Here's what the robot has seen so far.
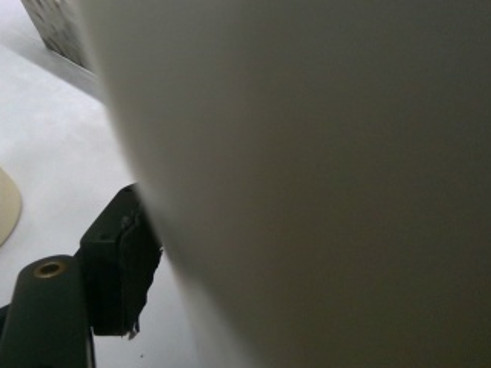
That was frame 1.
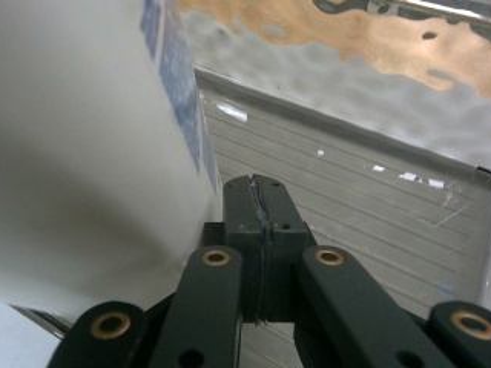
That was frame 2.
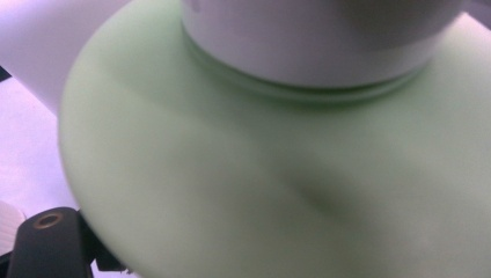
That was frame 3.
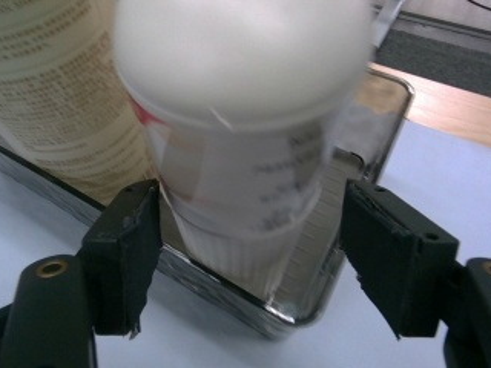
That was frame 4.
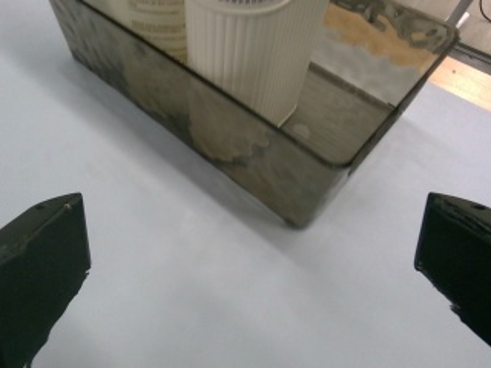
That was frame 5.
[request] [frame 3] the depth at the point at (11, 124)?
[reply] 28.3 centimetres
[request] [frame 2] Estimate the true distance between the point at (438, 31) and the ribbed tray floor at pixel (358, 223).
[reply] 8.8 centimetres
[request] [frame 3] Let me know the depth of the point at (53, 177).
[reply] 24.8 centimetres
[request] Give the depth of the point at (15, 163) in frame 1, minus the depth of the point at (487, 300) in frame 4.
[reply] 17.6 centimetres
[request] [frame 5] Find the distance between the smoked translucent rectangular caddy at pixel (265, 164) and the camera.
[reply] 19.0 centimetres
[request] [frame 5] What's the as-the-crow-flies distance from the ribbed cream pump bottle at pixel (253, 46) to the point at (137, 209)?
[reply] 12.8 centimetres
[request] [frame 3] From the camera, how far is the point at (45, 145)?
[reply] 26.9 centimetres
